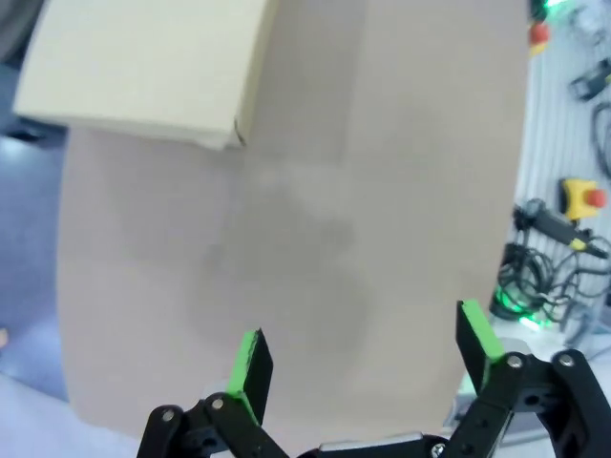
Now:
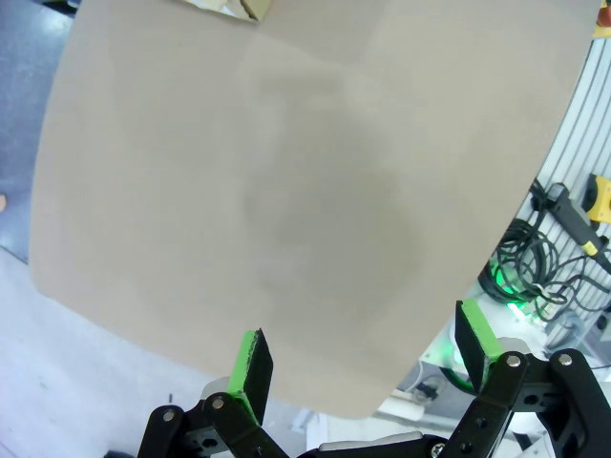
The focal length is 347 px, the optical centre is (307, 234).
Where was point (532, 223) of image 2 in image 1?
[520, 243]
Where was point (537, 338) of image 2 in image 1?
[554, 339]
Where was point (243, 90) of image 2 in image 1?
[247, 208]
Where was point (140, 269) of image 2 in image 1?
[187, 387]
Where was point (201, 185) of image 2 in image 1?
[229, 301]
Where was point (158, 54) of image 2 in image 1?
[160, 190]
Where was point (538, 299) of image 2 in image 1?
[545, 305]
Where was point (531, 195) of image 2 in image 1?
[513, 218]
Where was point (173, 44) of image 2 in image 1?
[171, 178]
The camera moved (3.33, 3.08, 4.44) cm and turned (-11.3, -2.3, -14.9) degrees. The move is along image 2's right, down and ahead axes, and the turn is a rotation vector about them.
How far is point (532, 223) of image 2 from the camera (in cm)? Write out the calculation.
Same point in image 1: (520, 243)
Lens distortion: too large to triangulate
Depth ≈ 52.6 cm
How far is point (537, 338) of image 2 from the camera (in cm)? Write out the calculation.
Same point in image 1: (554, 339)
Lens distortion: too large to triangulate
Depth ≈ 46.8 cm
